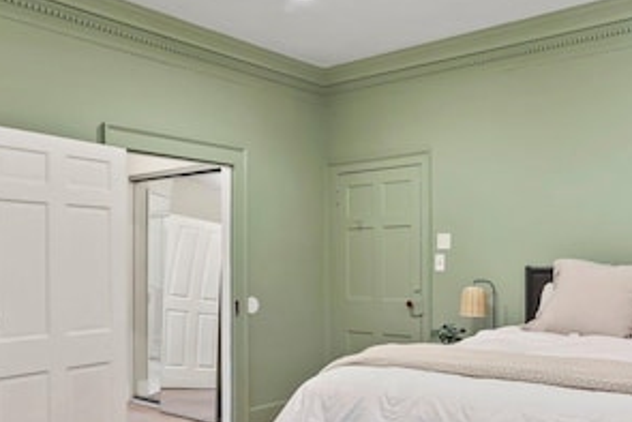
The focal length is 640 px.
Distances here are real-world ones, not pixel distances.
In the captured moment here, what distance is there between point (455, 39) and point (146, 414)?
391 centimetres

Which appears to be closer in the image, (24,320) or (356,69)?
(24,320)

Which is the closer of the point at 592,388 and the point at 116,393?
the point at 592,388

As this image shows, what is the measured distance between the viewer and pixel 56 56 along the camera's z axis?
162 inches

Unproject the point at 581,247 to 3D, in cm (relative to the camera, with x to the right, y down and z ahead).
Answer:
(169, 23, 384)

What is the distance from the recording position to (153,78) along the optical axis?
14.8 feet

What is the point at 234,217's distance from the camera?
191 inches

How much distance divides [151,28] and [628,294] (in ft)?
11.0

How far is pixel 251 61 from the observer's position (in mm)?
4971

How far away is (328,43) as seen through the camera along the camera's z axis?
482 cm

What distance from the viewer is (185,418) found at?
17.6 ft

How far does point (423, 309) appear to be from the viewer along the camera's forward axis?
15.5ft

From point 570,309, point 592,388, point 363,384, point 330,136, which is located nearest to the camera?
point 592,388

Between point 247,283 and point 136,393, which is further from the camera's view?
point 136,393

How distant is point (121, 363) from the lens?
4137 millimetres

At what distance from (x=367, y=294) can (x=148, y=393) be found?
247 centimetres

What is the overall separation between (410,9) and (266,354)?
2.71 metres

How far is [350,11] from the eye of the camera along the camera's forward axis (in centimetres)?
418

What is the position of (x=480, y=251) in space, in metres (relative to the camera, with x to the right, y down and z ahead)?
(1.18, 0.29, 4.41)

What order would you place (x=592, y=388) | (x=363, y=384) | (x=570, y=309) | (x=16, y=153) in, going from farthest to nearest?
(x=16, y=153), (x=570, y=309), (x=363, y=384), (x=592, y=388)

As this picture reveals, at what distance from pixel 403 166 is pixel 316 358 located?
1758 millimetres

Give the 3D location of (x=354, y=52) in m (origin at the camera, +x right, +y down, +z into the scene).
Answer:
(0.33, -1.21, 5.00)

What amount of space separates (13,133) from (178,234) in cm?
267
